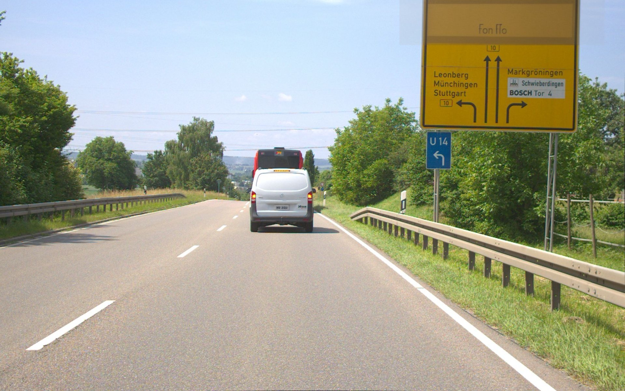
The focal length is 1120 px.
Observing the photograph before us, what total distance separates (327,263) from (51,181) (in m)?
26.3

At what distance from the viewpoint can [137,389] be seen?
316 inches

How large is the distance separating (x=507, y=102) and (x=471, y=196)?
488 inches

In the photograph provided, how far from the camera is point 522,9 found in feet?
87.5

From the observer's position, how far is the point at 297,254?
22488 millimetres

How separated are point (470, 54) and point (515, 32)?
1.20 m

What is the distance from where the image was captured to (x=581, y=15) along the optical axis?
26.6 metres

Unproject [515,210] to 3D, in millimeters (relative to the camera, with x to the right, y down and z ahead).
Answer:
(6510, 606, 35461)

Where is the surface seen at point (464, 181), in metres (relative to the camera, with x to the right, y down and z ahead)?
(5.52, -0.35, 39.99)

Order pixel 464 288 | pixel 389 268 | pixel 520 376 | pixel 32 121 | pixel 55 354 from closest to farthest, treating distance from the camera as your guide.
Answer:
1. pixel 520 376
2. pixel 55 354
3. pixel 464 288
4. pixel 389 268
5. pixel 32 121

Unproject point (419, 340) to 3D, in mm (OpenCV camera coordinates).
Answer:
(1059, 1443, 10855)

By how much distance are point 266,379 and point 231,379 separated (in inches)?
11.3

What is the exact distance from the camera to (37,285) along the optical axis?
51.8 ft

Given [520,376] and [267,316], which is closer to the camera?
[520,376]

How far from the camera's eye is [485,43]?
26.7 m

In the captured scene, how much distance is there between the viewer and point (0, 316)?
488 inches

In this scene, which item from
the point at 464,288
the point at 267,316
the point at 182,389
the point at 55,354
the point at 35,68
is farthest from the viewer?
the point at 35,68

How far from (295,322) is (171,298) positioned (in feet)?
9.36

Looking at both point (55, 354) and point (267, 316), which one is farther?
point (267, 316)

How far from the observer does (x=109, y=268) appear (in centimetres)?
1878

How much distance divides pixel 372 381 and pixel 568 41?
19.6 m

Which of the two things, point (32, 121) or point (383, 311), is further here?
point (32, 121)

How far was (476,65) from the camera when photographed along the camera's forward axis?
87.8ft
